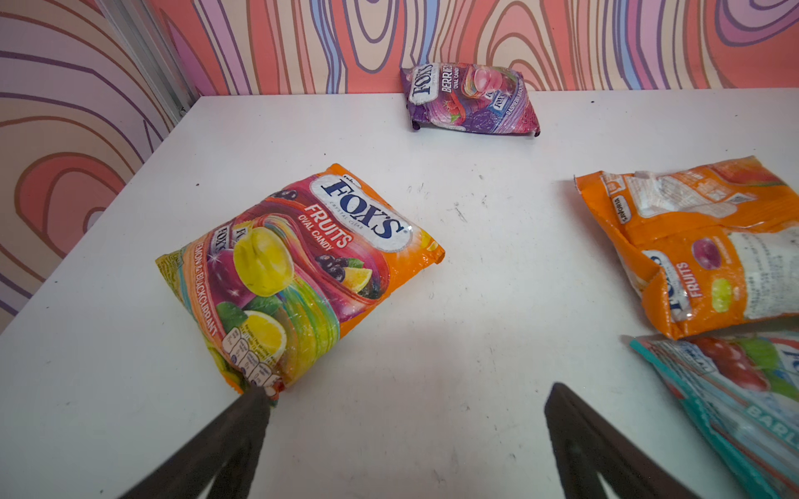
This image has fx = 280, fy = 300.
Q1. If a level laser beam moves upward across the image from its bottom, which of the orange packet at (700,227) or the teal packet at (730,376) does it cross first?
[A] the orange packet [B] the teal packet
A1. B

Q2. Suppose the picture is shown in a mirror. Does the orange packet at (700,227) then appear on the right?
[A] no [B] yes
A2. A

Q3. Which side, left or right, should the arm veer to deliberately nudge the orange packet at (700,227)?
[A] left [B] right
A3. B

